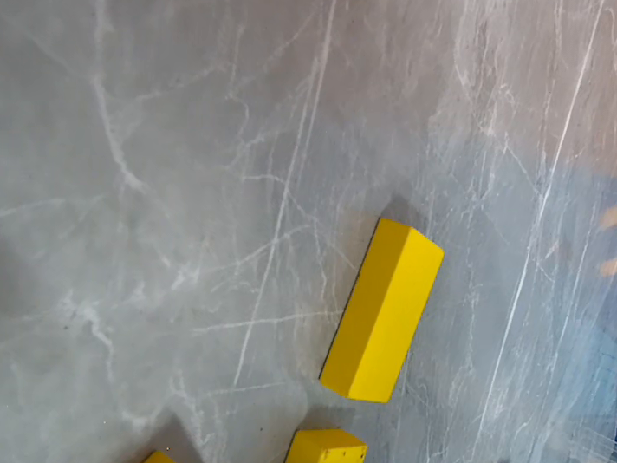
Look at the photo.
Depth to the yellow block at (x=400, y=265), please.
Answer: roughly 20.4 centimetres
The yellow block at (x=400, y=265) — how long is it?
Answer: roughly 5.9 centimetres
